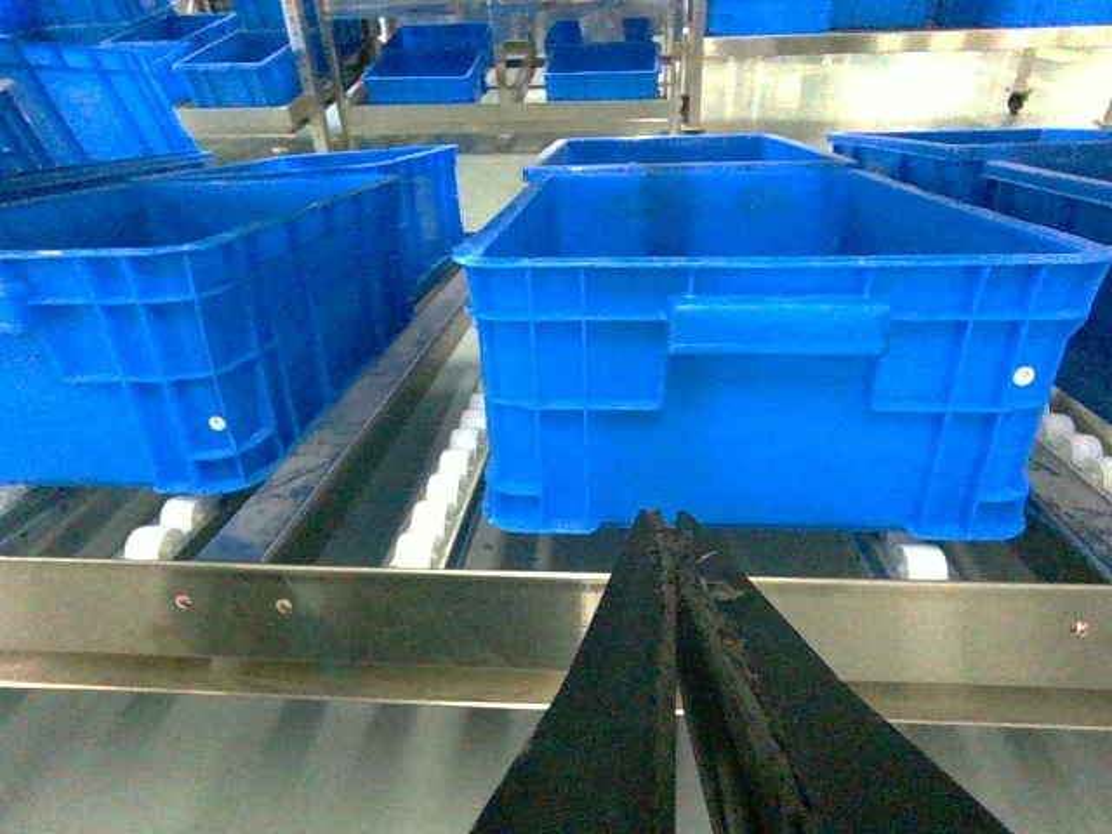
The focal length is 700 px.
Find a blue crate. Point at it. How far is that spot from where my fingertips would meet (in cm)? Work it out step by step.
Where the fingertips would meet: at (630, 587), depth ~ 10.1 cm
Blue crate: at (732, 346), depth ~ 33.3 cm
Ahead = object depth - fingertip depth = 33.3 - 10.1 = 23.2 cm
Right of the fingertips ~ 6.9 cm
Down from the fingertips ~ -6.3 cm
Distance = sqrt(ahead**2 + right**2 + down**2) = sqrt(23.2**2 + 6.9**2 + (-6.3)**2) = 25.0 cm
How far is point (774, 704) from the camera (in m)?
0.066
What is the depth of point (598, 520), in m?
0.401
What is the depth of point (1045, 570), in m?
0.394
